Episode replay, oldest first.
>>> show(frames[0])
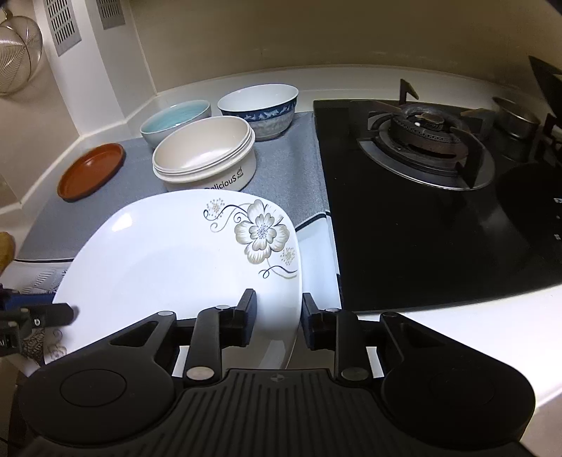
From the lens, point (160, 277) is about 183 mm away.
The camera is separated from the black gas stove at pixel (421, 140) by 262 mm.
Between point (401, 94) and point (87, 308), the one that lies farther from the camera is point (401, 94).
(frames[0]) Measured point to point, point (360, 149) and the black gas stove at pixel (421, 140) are 80 mm apart.
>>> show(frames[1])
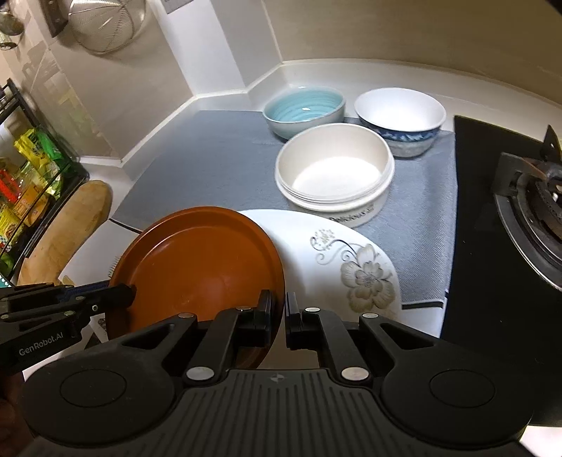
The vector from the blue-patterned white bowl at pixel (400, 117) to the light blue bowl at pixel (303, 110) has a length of 154 mm.
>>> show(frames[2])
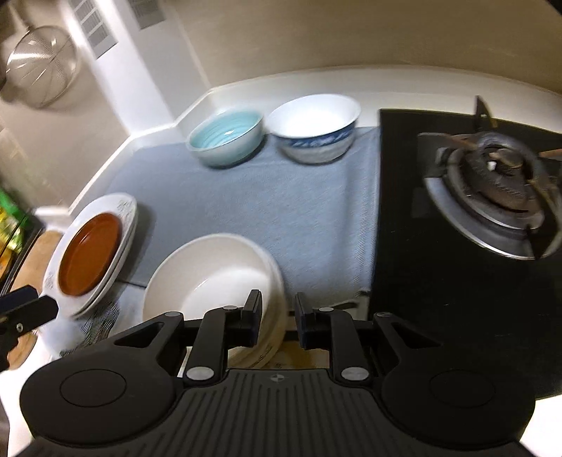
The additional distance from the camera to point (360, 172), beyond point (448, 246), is 65 mm.
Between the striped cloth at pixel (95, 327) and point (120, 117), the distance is 443 mm.
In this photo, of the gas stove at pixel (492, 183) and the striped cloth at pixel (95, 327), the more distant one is the striped cloth.
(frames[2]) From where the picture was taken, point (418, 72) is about 357 mm away.
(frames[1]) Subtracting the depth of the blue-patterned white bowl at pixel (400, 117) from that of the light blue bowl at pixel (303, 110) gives 82 mm.
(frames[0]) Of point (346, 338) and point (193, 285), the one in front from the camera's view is point (346, 338).
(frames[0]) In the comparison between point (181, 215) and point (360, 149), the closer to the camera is point (181, 215).
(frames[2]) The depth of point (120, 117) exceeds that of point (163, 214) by 106 mm.
